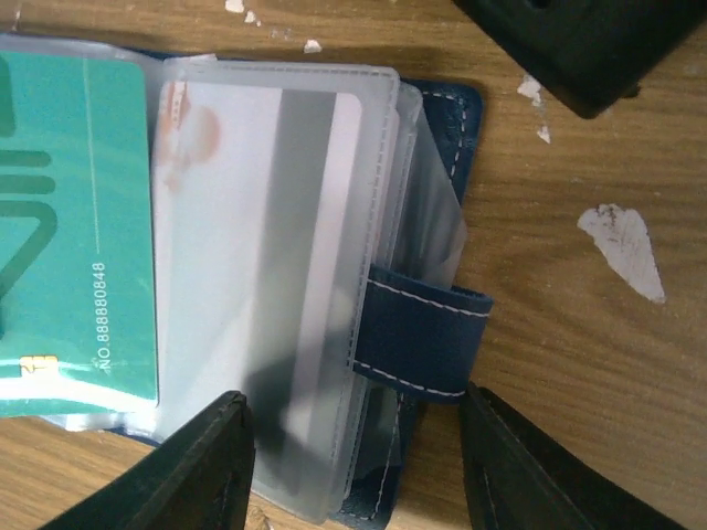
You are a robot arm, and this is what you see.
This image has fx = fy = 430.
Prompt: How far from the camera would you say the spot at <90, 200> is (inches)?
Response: 4.0 inches.

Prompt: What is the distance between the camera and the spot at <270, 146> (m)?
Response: 0.090 metres.

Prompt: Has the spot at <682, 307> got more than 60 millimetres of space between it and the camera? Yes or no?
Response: Yes.

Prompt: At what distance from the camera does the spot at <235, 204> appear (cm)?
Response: 9.4 centimetres.

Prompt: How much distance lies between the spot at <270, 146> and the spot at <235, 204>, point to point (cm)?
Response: 1.5 centimetres.

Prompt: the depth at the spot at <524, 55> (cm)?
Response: 6.2 centimetres.

